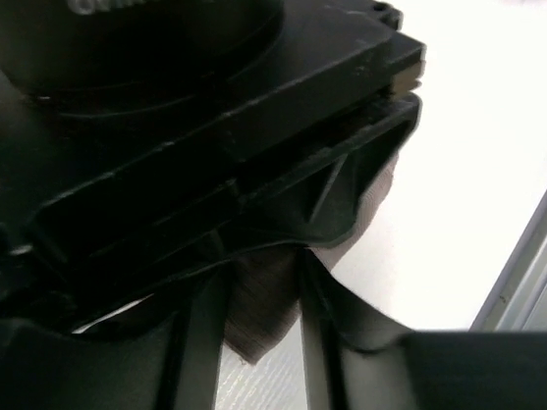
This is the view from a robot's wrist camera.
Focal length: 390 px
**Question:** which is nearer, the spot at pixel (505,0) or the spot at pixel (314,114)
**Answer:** The spot at pixel (314,114).

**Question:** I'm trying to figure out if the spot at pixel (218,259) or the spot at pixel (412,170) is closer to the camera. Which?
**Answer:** The spot at pixel (218,259).

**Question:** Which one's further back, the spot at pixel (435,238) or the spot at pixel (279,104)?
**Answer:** The spot at pixel (435,238).

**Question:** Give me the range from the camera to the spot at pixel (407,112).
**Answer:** Approx. 0.092 meters.

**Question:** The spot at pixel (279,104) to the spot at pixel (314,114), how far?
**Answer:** Approx. 0.010 meters.

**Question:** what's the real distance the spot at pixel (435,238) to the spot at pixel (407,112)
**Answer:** Approx. 0.134 meters.

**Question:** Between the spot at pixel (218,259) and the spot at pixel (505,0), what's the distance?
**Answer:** Approx. 0.231 meters.

